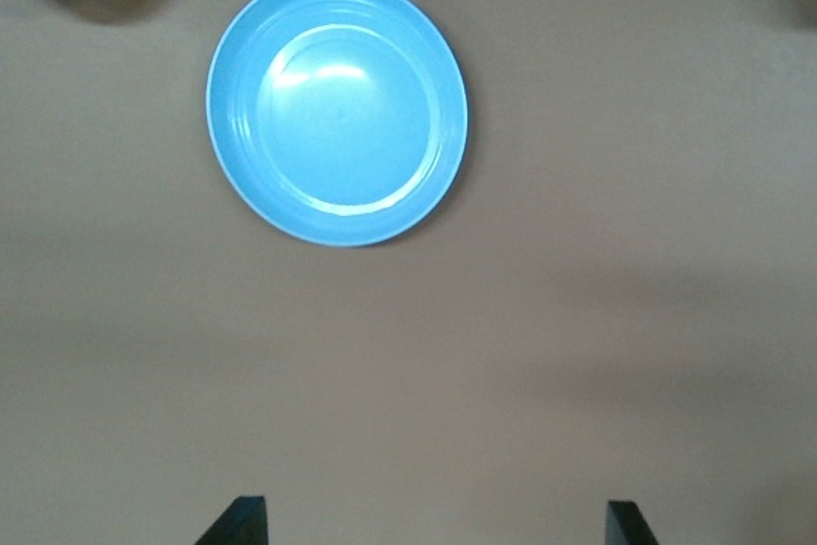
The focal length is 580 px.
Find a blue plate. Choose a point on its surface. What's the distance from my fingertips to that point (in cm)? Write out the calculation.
Where the fingertips would meet: at (442, 514), depth ~ 16.4 cm
Blue plate: at (335, 97), depth ~ 45.2 cm
Forward = object depth - fingertip depth = 45.2 - 16.4 = 28.8 cm
Right of the fingertips ~ -10.3 cm
Down from the fingertips ~ -22.3 cm
Distance = sqrt(forward**2 + right**2 + down**2) = sqrt(28.8**2 + (-10.3)**2 + (-22.3)**2) = 37.9 cm
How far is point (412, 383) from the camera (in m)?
0.519
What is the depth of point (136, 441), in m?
0.533
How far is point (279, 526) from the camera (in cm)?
55.8
